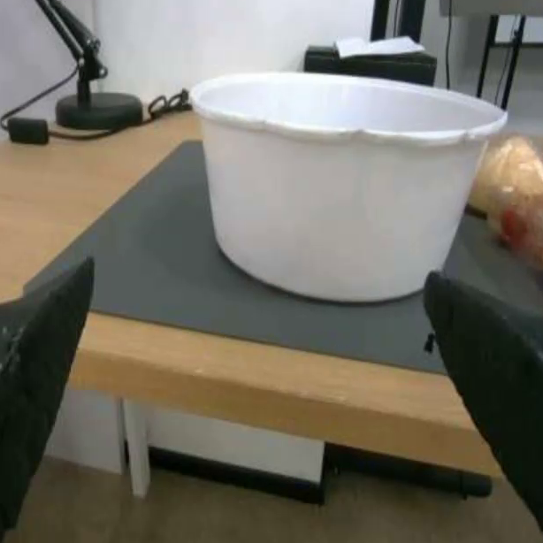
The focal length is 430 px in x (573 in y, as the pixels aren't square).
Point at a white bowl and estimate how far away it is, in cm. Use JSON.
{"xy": [340, 176], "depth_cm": 25.6}
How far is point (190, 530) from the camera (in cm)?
109.4
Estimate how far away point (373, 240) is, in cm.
27.6
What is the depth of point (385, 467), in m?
1.23
